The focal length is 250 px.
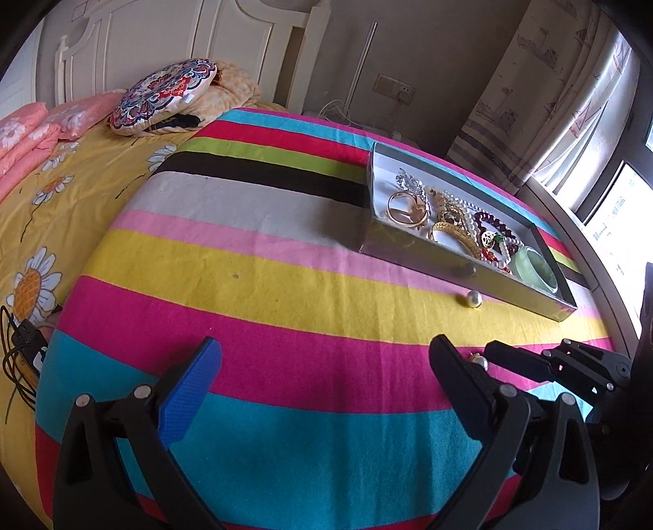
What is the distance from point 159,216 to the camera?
0.16m

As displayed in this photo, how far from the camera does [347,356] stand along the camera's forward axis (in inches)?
5.19

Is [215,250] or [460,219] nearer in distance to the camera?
[215,250]

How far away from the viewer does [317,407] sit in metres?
0.11

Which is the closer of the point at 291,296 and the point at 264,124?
the point at 291,296

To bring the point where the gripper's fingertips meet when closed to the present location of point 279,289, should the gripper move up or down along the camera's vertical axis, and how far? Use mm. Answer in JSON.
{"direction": "up", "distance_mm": 22}

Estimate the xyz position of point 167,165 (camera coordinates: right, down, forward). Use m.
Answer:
(-0.162, -0.105, 0.205)

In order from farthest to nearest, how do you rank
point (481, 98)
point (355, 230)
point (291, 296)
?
point (481, 98), point (355, 230), point (291, 296)

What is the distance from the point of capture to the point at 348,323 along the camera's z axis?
145mm

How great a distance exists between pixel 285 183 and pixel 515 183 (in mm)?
725

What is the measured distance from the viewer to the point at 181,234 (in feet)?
0.51

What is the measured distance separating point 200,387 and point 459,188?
35.0 cm

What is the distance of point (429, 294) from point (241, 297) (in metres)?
0.13

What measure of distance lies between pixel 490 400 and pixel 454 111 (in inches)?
48.32

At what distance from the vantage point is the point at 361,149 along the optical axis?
33.0 centimetres

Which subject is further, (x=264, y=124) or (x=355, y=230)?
(x=264, y=124)

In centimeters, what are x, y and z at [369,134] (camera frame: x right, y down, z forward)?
(7.7, -23.6, 39.5)

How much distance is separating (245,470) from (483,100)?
108.5 cm

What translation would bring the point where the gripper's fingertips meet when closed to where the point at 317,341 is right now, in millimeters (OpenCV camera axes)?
(-4, 5, 3)

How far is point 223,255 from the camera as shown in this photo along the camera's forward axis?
0.505ft

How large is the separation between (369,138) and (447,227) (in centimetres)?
23.3

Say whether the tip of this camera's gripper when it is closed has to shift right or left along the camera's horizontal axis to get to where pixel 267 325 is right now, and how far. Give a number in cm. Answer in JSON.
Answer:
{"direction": "left", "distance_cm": 3.1}

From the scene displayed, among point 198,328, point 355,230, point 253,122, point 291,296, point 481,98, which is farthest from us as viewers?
point 481,98

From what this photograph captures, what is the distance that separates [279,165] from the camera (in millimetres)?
244

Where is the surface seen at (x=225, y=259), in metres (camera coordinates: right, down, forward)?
(-0.064, -0.006, 0.152)

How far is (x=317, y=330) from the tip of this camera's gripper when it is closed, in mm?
9

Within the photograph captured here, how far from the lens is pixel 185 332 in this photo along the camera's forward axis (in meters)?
0.12
